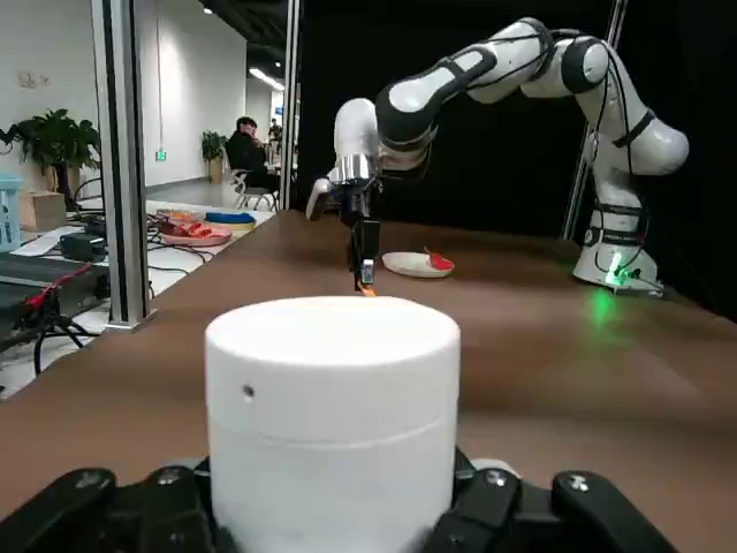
Compared with the surface at (290, 120), is the oil pot at (334, 402) closer to the camera? Return a boolean. true
is the surface at (572, 361) behind the surface at (515, 462) depth-wise
Return a boolean. true
Depth check: which is nearer the camera, the surface at (609, 169) or the surface at (328, 300)? the surface at (328, 300)
